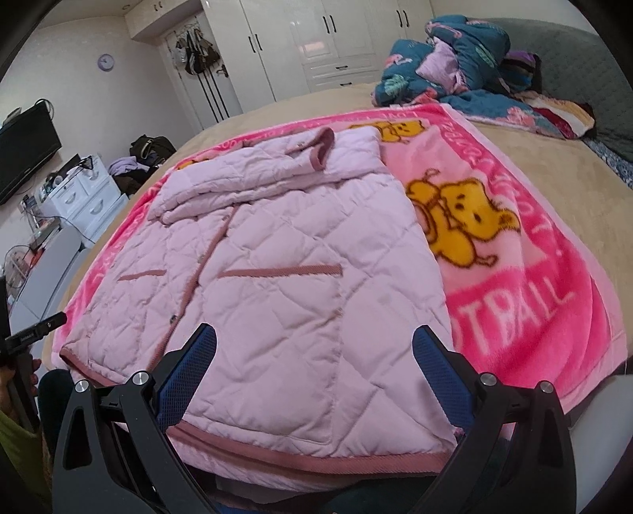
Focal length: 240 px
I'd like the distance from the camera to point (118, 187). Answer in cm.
Depth: 132.2 centimeters.

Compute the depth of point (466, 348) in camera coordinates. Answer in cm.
Somewhere near 15.7 centimeters.

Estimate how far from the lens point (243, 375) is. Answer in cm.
Close to 16.9 centimeters.

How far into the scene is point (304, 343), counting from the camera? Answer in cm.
18.1 centimeters.

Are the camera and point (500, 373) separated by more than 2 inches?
yes

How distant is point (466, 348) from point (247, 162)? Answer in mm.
Around 428 millimeters, point to point.

